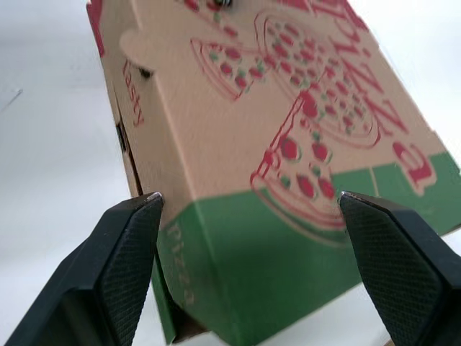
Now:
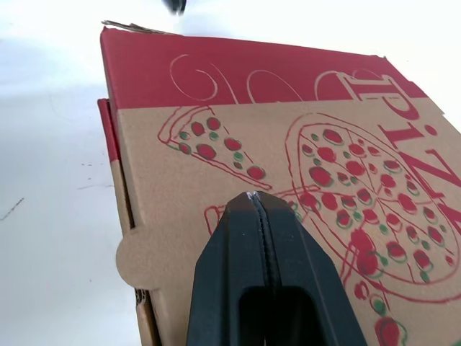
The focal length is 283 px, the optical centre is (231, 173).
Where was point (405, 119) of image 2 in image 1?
[349, 39]
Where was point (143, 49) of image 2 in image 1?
out of view
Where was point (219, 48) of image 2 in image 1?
out of view
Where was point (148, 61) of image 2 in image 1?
out of view
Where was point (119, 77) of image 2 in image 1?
out of view
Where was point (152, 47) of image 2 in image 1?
out of view
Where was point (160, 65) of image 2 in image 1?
out of view
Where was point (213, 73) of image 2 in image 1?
out of view
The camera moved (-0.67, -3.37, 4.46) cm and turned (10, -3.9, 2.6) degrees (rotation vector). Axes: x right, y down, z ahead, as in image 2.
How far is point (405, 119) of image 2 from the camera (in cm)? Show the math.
In image 1: (349, 39)
Lens distortion: small
Without the rotation = (349, 39) rotated by (-10, 3.9, -2.6) degrees = (359, 87)
Disparity in x = 359 − 405 = -46 px
Pixels from centre = 359 − 231 = 128 px
Depth = (focal length × move right − pixels from centre × move ahead) / disparity = (283 × (-0.67) − 128 × 4.46) / (-46) = (-189.61 − 570.88) / (-46) = -760.49 / (-46) = 16.5 cm
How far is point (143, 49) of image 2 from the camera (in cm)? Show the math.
In image 1: out of view, so can't triangulate
Estimated depth ≈ 13.8 cm
